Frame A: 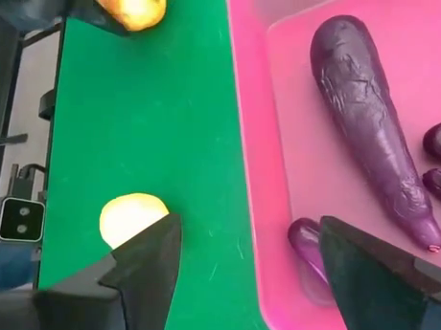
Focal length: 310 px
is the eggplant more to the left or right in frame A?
right

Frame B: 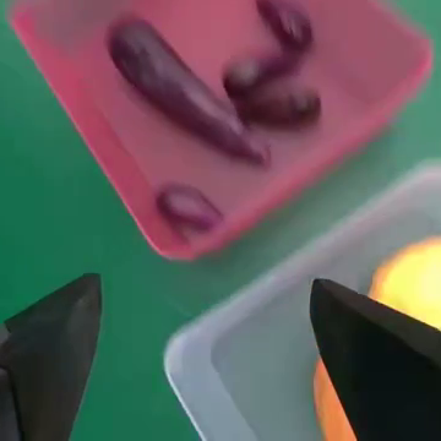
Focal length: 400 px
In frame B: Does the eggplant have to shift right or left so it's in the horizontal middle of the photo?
right

